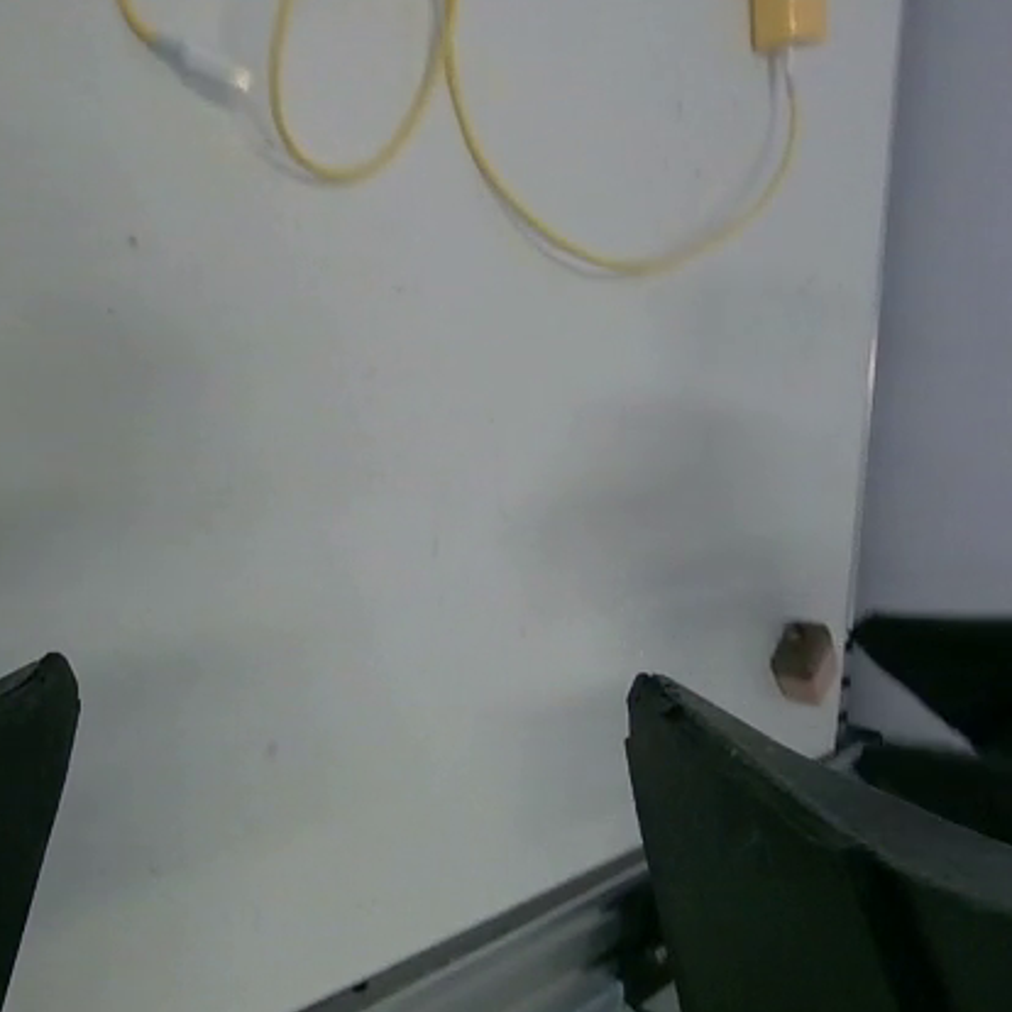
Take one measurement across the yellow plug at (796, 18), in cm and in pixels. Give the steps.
Physical span ≈ 4.4 cm
Endpoints: (751, 18), (827, 18)
Span in pixels = 827 − 751 = 76 px
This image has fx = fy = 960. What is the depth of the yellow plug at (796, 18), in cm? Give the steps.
Depth = focal length × physical span ÷ span in pixels = 960 × 4.4 ÷ 76 = 55.6 cm
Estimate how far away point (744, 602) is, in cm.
60.6
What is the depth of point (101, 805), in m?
0.305
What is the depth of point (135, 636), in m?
0.307
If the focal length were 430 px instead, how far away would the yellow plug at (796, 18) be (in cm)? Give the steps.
Depth = focal length × physical span ÷ span in pixels = 430 × 4.4 ÷ 76 = 24.9 cm
